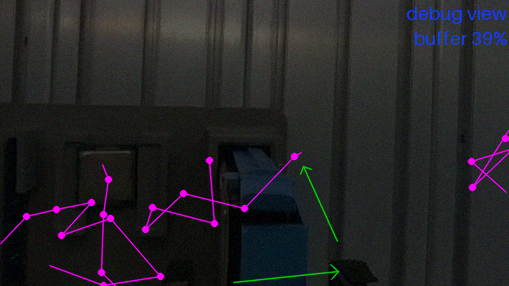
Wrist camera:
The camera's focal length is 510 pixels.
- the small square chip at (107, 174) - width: 0.03 m
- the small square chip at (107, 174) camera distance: 0.30 m
